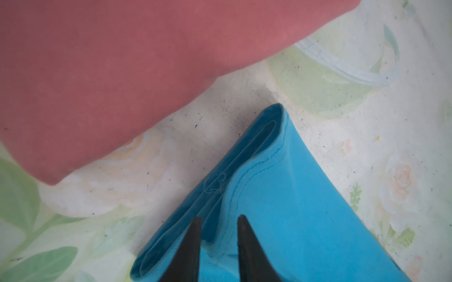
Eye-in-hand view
A hand reaching in from which edge of the photo is less likely to knock the blue fabric @ (335, 254), left or right?
left
Which side of the cloth @ (106, 64) do I nudge, right or left, so it ends up closer to the middle of the image?
left
